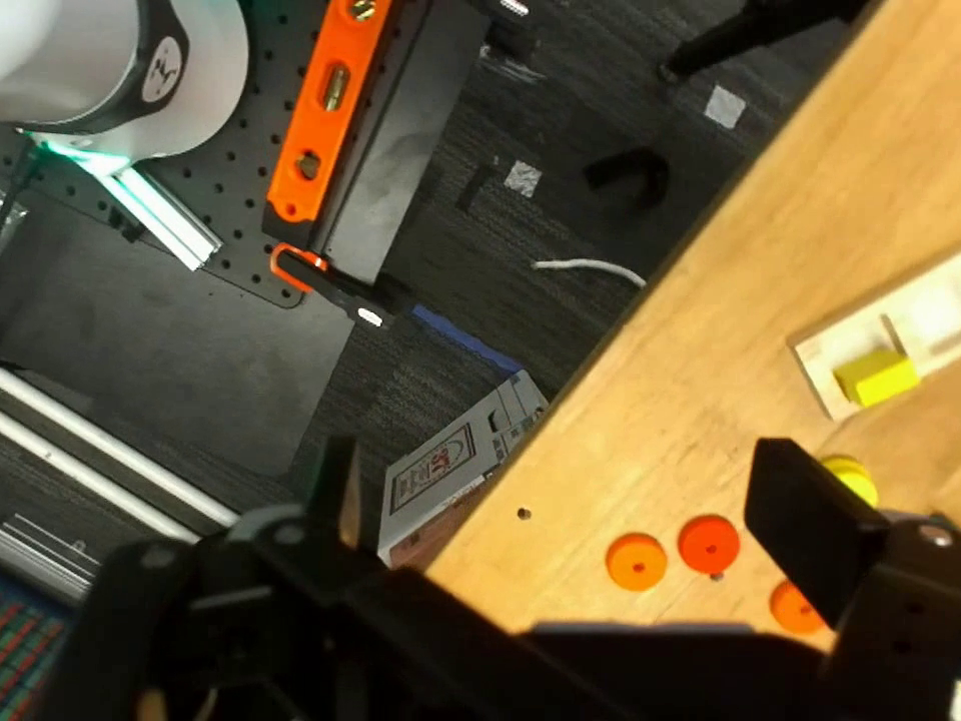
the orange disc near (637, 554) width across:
1.5 inches.
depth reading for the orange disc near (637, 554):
18.3 inches.
